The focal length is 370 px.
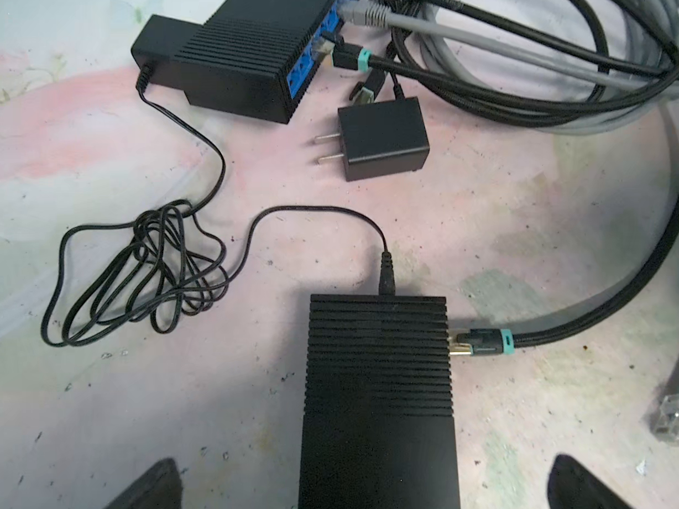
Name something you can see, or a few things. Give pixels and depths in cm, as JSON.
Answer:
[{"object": "switch", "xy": [379, 413], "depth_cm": 16.1}]

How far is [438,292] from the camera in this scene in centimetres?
20.7

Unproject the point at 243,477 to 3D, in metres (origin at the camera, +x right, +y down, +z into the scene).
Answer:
(-0.045, 0.098, 0.177)

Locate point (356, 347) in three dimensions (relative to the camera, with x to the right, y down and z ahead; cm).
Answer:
(0.8, 4.1, 17.2)

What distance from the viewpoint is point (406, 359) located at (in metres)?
0.17

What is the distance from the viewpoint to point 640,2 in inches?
10.37

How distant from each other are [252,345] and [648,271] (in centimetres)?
22.5

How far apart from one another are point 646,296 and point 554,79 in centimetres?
15.3

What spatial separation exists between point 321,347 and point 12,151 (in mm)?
239

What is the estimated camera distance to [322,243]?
220 mm

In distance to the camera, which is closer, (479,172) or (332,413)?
(332,413)

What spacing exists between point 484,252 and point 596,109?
0.347 ft

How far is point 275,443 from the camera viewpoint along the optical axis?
0.598 feet

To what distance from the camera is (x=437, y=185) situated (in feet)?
0.76

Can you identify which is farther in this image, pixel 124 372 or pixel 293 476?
pixel 124 372

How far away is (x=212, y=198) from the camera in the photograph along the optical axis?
0.766 feet

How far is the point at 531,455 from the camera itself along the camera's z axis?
0.17 m

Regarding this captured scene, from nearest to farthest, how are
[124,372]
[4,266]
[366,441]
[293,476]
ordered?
[366,441]
[293,476]
[124,372]
[4,266]
